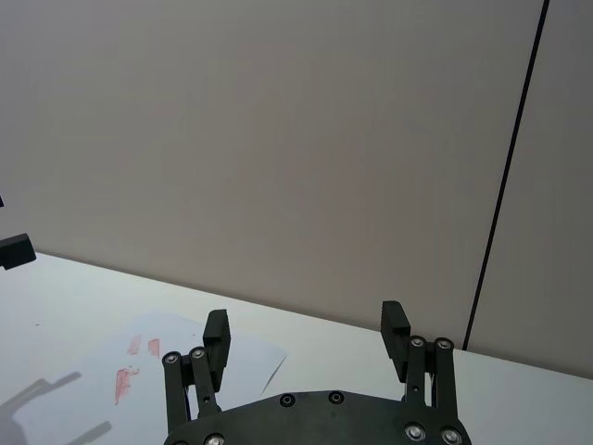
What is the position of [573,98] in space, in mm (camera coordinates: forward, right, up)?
(301, 231, 103)

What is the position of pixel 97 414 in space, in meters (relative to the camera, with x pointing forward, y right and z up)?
(0.342, -0.187, -0.182)

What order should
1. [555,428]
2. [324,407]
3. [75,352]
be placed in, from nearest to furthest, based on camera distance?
1. [324,407]
2. [555,428]
3. [75,352]

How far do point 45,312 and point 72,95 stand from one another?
0.290 metres

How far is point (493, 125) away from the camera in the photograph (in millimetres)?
331

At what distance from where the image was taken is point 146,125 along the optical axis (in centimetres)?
46.4

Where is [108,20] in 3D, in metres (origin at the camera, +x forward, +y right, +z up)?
(0.424, -0.218, 0.237)

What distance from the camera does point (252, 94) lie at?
399 mm

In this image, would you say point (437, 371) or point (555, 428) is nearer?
point (437, 371)

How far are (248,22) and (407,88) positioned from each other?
6.85 inches

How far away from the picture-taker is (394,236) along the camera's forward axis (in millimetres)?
408

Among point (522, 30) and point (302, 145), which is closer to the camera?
point (522, 30)

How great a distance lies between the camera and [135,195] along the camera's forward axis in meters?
0.517

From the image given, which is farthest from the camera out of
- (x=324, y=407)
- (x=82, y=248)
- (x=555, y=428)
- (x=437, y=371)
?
(x=82, y=248)

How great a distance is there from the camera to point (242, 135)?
1.392 feet

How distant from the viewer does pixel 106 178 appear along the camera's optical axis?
52.3cm

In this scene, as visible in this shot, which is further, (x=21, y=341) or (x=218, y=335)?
(x=21, y=341)

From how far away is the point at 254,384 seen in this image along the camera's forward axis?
379 millimetres

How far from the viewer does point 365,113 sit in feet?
1.204

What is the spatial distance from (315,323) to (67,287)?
14.33 inches

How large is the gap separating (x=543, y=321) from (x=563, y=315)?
0.019 metres

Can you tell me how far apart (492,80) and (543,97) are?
0.044 metres

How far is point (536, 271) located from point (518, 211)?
6.8 centimetres
